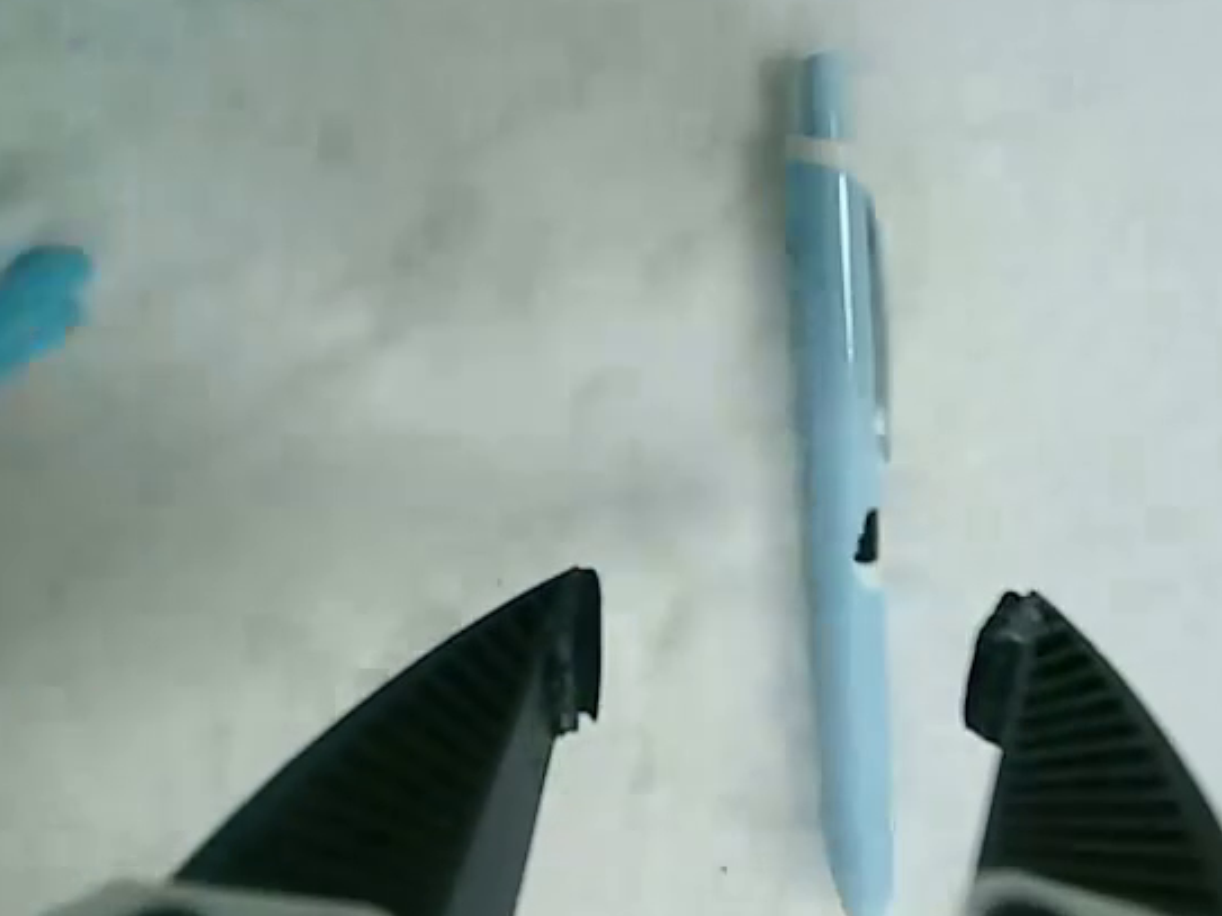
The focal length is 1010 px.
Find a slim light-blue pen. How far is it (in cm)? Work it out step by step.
Pixel: (845, 496)
Edges: (801, 491), (882, 487)
Apparent size = sqrt((882 - 801)**2 + (491 - 487)**2) = 81 px
True size ~ 1.3 cm
Distance = focal length * true size / apparent size = 1010 * 1.3 / 81 = 16.2 cm
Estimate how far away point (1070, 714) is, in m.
0.104
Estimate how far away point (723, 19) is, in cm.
14.1
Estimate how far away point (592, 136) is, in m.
0.145
